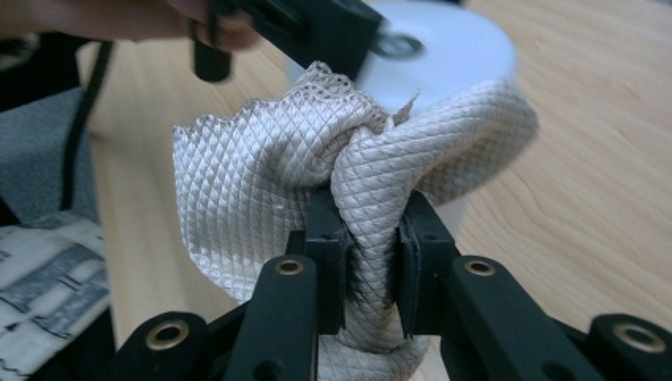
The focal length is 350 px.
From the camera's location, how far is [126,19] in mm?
185

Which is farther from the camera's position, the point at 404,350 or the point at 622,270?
the point at 622,270

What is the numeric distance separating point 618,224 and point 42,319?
1.201ft

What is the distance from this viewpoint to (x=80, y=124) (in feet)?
0.965

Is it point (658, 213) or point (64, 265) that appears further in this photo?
point (64, 265)

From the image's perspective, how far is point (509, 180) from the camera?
0.235 meters

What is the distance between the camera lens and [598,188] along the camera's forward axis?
0.739 ft

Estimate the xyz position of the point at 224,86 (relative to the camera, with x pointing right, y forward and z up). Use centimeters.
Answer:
(-10.8, 33.5, 10.1)

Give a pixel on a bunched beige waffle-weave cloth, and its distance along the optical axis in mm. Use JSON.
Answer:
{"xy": [262, 181], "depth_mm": 90}

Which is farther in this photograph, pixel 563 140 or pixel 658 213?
pixel 563 140

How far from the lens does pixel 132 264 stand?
8.34 inches

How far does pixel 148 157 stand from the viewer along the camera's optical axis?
0.275 meters

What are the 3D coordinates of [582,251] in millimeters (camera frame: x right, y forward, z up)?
(142, 196, -35)

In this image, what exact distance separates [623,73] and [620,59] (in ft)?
0.079

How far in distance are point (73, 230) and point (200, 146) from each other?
264 millimetres

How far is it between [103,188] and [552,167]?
326 mm

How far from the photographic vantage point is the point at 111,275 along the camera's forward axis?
8.17 inches

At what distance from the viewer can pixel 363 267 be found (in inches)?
3.30
